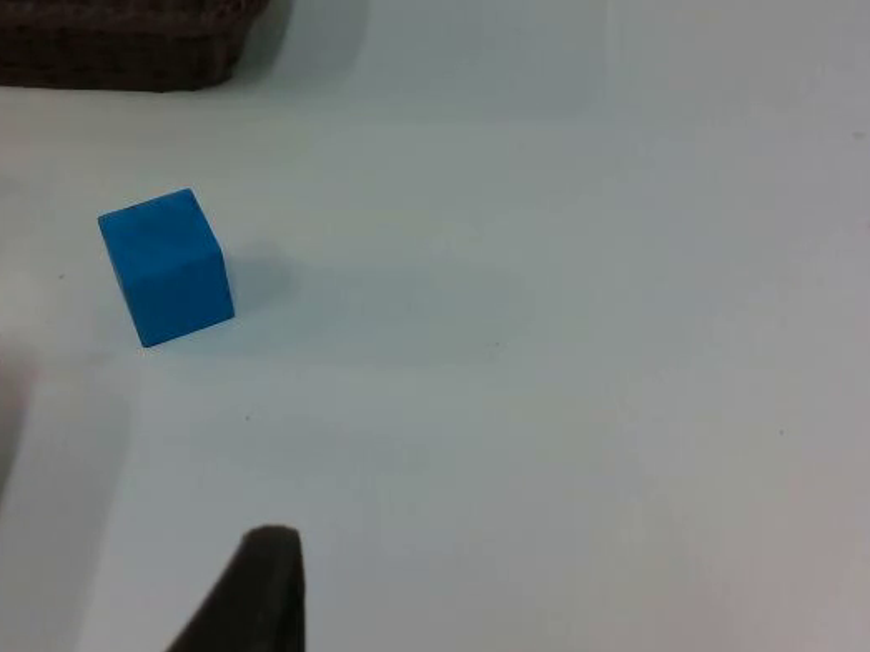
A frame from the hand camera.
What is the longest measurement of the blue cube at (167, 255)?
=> Tip to tip, the blue cube at (167, 255) measures about 0.068 metres.
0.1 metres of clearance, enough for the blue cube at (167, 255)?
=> Yep
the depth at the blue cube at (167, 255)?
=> The camera depth at the blue cube at (167, 255) is 0.477 metres.
